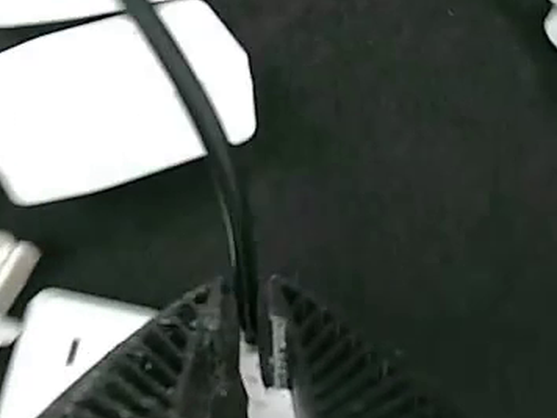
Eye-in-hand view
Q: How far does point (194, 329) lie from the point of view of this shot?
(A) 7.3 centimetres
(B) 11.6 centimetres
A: (B)
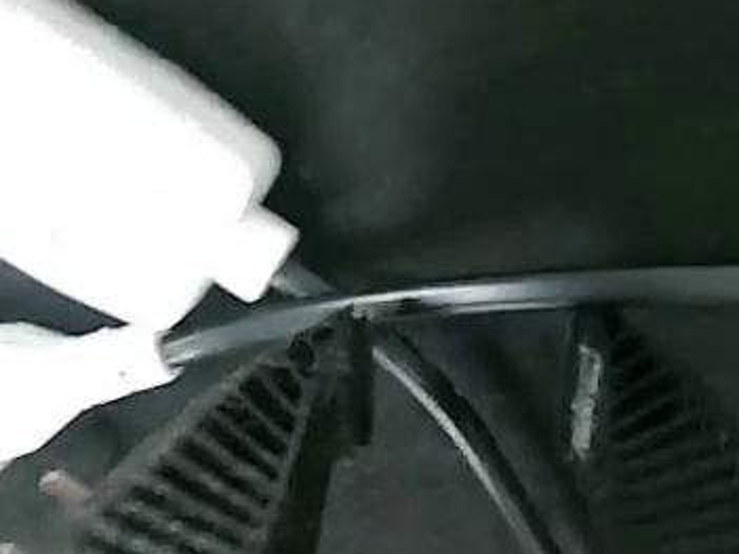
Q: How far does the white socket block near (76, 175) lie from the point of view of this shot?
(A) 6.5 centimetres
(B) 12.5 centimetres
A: (B)
